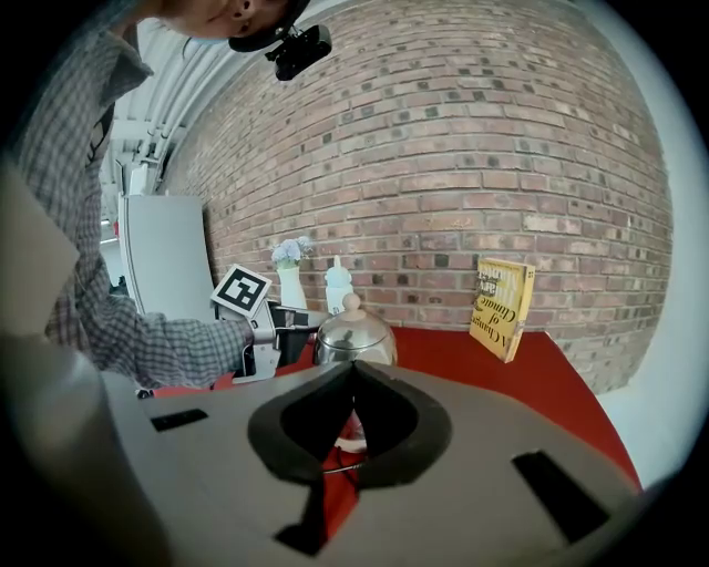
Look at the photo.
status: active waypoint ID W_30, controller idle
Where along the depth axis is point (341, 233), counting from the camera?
22 inches
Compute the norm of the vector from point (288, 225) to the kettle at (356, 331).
24 inches
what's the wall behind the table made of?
brick
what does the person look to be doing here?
They seem to be using a hand-held gripper to handle the metal kettle.
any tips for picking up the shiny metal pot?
grip its handle, keep it level
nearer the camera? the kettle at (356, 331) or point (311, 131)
the kettle at (356, 331)
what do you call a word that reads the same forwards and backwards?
It's called a palindrome.
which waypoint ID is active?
The active waypoint ID is W_30.
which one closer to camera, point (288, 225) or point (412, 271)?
point (412, 271)
